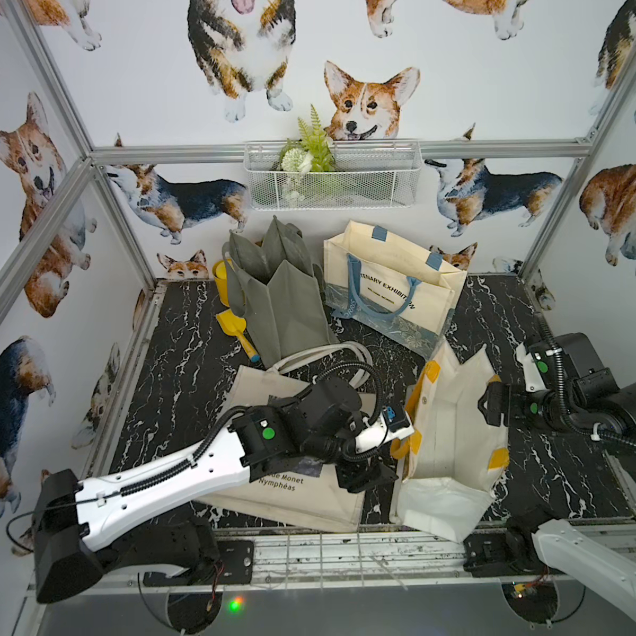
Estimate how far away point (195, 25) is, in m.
0.765
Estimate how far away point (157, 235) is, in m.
1.137
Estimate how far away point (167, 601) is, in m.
0.719
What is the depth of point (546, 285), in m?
1.199
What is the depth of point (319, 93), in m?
0.866
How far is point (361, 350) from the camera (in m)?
1.058
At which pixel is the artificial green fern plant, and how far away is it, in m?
(311, 152), 0.834 m
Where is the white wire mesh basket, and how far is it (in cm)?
(365, 174), 86.0 cm
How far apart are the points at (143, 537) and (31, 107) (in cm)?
81.7
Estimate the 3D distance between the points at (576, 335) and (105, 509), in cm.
57.3
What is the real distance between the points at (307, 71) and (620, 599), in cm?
102.4
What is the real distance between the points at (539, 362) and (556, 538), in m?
0.318
